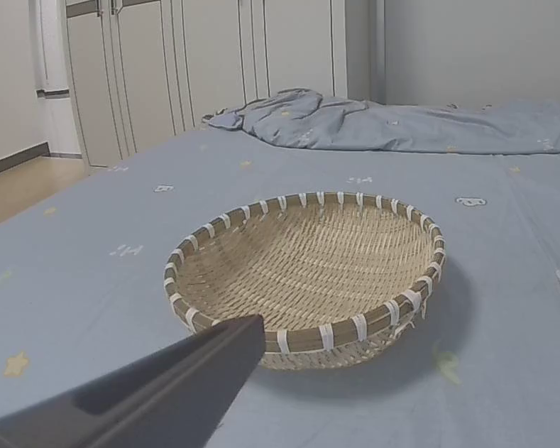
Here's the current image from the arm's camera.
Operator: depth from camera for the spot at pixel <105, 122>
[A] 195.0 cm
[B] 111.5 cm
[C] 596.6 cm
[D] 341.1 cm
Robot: [A]
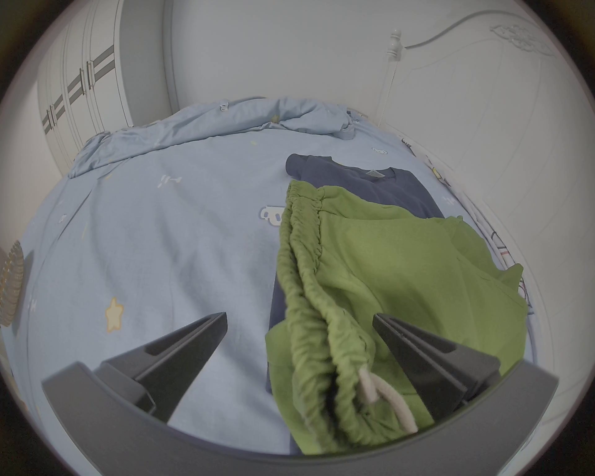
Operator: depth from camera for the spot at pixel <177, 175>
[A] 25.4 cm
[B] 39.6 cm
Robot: [A]
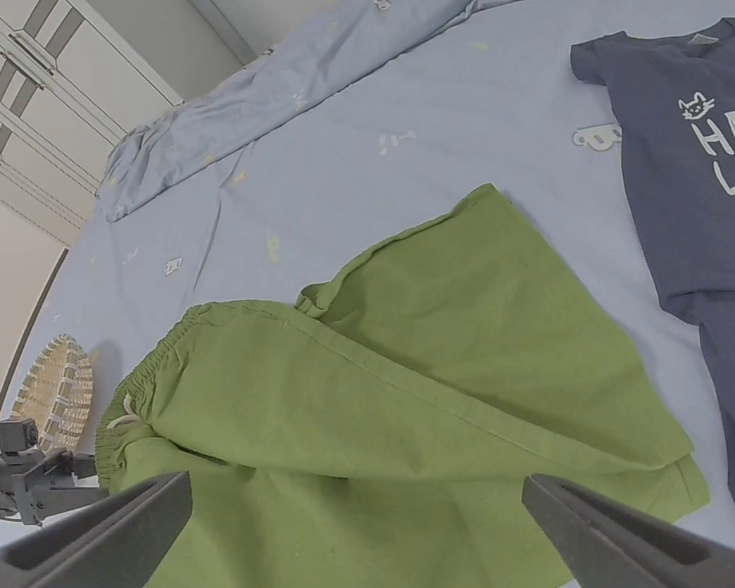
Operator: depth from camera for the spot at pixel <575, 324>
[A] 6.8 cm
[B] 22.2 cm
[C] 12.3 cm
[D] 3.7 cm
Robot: [B]
